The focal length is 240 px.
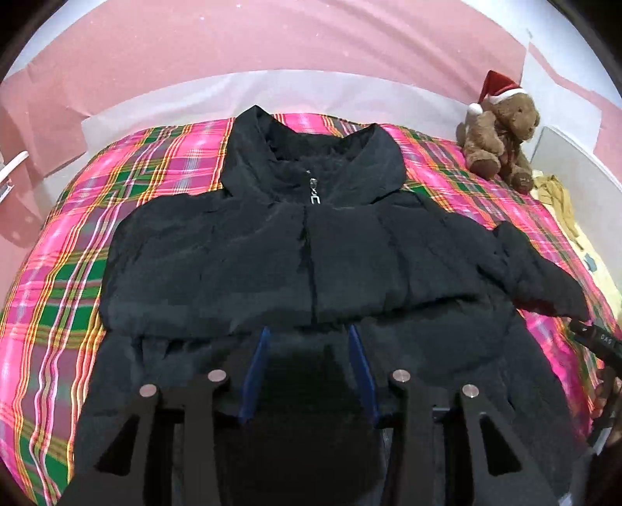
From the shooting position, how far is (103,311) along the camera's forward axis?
157mm

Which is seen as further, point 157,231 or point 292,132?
point 292,132

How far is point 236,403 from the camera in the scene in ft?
0.214

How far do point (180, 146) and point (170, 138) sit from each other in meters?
0.095

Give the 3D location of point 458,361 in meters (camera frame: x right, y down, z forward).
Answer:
(0.135, 0.083, 0.170)

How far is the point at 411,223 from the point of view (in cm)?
26.9

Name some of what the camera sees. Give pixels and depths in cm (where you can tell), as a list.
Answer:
- brown teddy bear (501, 132)
- black zip-front jacket (272, 257): 21.1 cm

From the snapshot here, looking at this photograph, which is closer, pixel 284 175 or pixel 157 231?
pixel 157 231

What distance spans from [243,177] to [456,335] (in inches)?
12.48

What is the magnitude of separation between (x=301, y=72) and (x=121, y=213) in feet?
2.010

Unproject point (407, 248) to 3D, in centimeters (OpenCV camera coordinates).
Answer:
(10.7, -2.0, 23.9)

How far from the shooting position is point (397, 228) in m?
0.257

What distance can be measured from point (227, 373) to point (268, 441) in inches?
3.45

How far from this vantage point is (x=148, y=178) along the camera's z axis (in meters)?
0.380

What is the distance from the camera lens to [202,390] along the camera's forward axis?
66 millimetres

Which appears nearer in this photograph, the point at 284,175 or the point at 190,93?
the point at 284,175

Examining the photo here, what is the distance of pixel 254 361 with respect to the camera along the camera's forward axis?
0.288ft

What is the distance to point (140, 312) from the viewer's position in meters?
0.170
